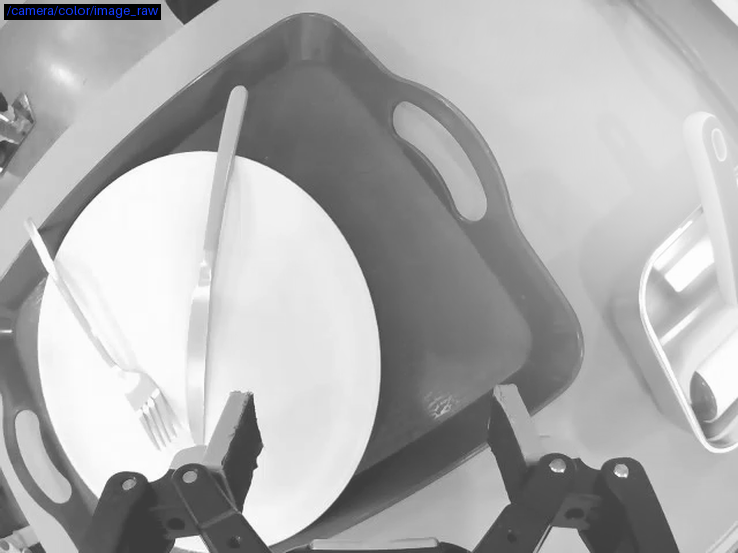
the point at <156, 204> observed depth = 9.6 inches
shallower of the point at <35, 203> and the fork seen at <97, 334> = the fork seen at <97, 334>
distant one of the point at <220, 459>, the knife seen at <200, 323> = the knife seen at <200, 323>
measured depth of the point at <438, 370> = 9.0 inches
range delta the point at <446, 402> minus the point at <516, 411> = 4.3 inches
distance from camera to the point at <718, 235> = 6.4 inches
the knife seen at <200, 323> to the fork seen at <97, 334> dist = 3.3 inches
